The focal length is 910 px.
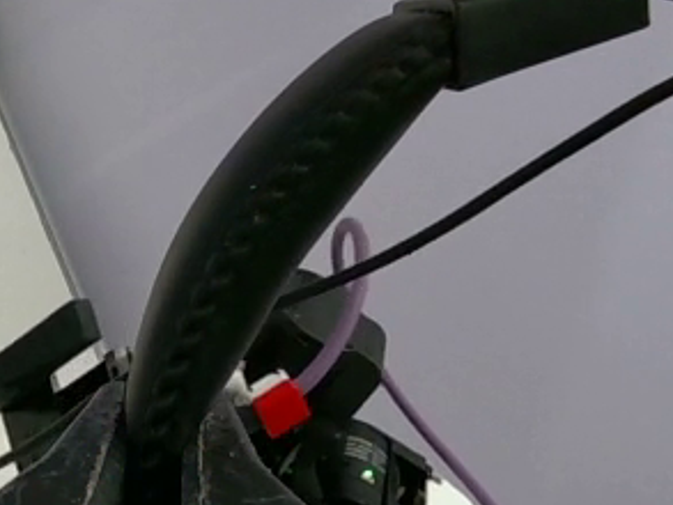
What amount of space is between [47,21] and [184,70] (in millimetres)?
186

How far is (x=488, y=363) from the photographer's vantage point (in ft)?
2.750

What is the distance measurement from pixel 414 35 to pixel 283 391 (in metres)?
0.310

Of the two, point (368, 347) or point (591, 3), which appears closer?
point (591, 3)

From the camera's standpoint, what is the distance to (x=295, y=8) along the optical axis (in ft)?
2.972

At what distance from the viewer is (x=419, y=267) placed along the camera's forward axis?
2.820ft

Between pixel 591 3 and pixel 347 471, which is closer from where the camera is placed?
pixel 591 3

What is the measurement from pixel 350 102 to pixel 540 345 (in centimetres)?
74.2

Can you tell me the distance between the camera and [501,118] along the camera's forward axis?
849 mm

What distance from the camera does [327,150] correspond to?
110mm

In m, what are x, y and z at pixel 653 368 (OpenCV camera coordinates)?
(0.262, 0.098, 0.795)

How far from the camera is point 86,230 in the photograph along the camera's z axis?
97.7cm

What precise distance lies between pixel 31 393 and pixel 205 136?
0.560 meters

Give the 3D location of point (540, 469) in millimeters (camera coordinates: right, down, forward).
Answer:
(178, 193, 822)

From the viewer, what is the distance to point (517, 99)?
0.843 m

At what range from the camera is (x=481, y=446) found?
83.8 cm

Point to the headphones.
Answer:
(262, 205)

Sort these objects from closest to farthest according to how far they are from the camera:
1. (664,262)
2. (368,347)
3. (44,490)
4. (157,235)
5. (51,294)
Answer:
1. (44,490)
2. (368,347)
3. (664,262)
4. (51,294)
5. (157,235)
